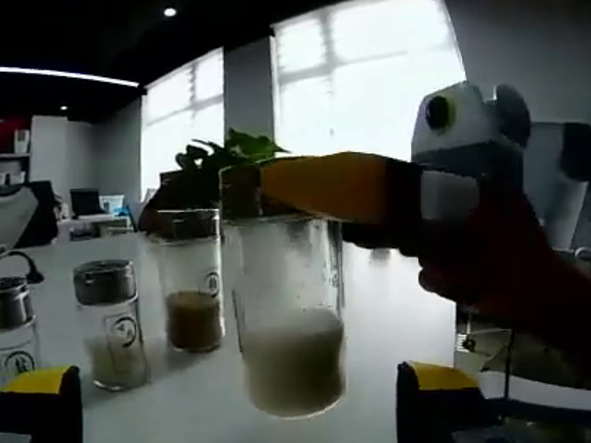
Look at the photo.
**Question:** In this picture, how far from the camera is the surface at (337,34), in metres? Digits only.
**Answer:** 2.35

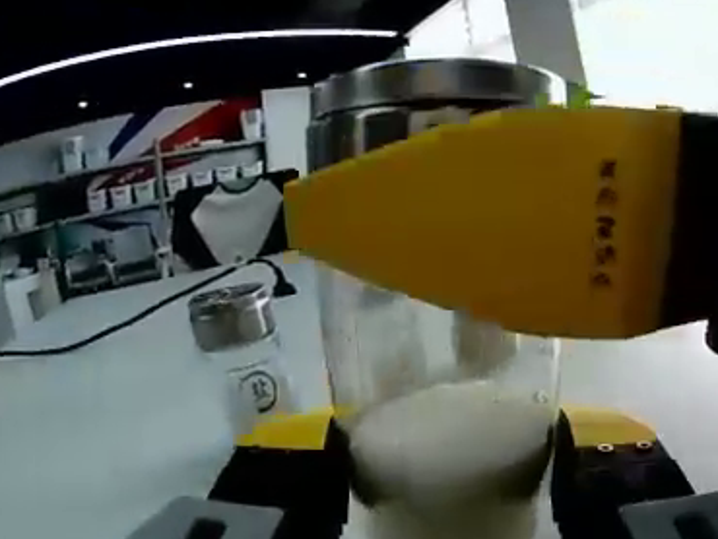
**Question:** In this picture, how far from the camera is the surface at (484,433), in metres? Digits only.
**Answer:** 0.07

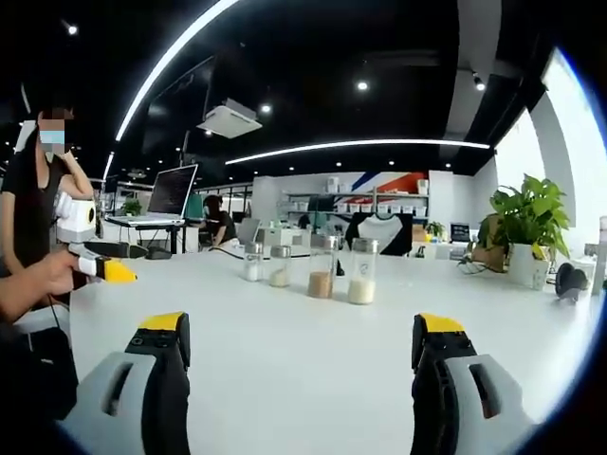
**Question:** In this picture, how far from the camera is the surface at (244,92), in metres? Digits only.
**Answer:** 2.59

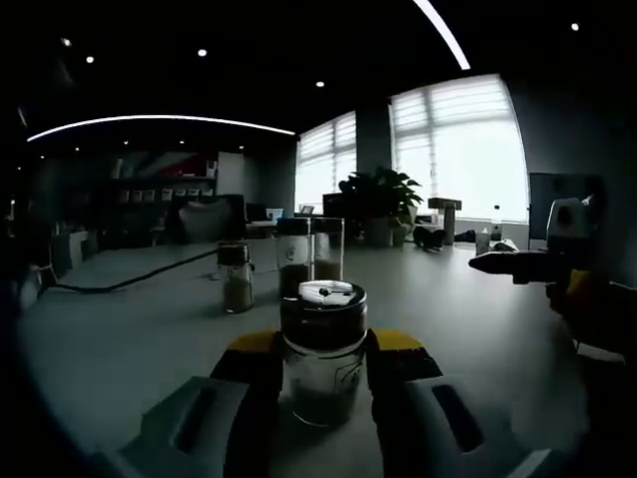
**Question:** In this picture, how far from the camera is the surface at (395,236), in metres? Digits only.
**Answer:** 0.88

